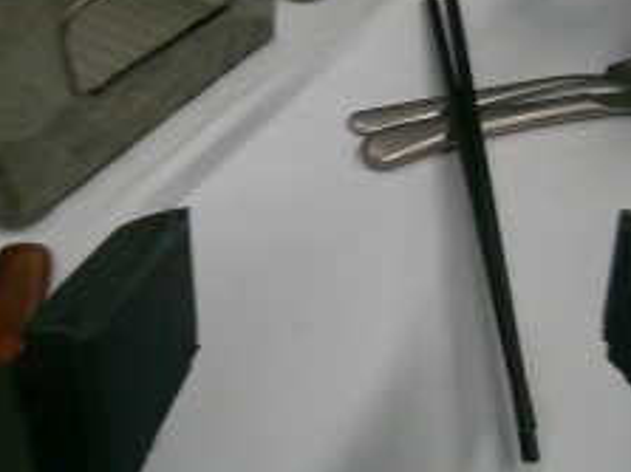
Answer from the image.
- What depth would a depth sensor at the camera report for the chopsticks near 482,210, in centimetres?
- Estimated at 20.8 cm.
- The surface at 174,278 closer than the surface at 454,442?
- yep
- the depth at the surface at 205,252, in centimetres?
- 19.8 cm.
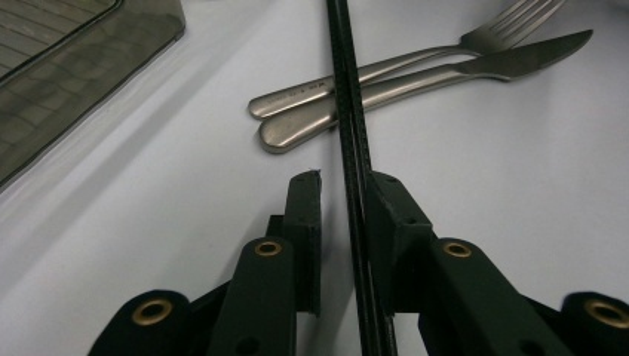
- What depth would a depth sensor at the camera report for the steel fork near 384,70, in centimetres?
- Estimated at 16.6 cm.
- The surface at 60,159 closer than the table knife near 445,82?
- yep
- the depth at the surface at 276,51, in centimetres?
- 17.2 cm.
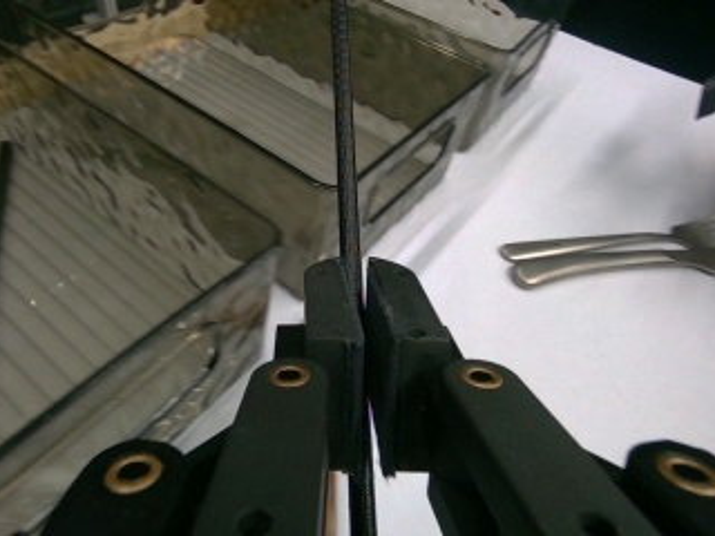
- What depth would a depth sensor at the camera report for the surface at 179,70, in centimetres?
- Estimated at 35.9 cm.
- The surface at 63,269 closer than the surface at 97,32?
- yep
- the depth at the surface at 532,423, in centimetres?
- 6.4 cm.
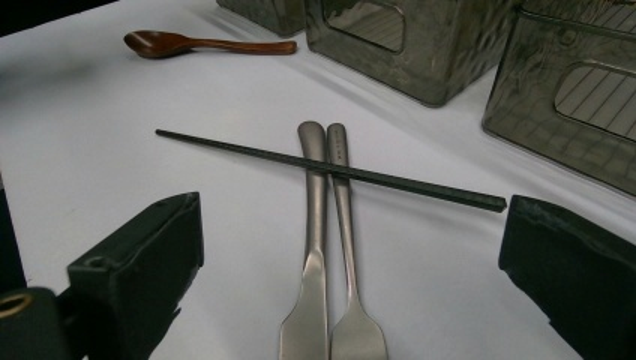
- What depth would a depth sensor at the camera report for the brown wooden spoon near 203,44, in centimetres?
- Estimated at 33.0 cm.
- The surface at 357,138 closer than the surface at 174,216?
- nope
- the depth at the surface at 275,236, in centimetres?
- 17.8 cm.
